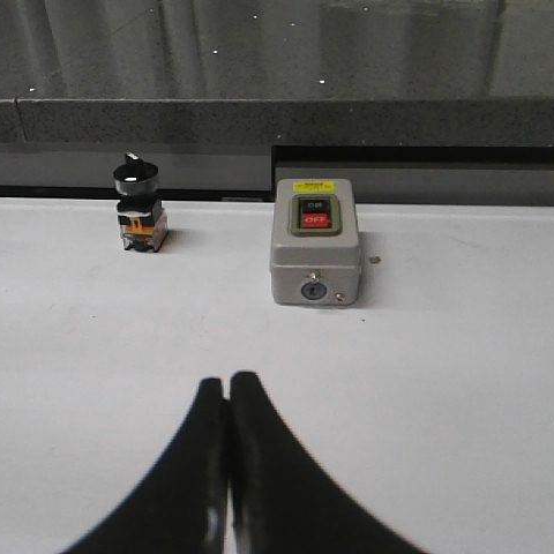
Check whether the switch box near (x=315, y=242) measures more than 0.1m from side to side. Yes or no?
no
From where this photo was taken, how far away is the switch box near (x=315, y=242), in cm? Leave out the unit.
36.2
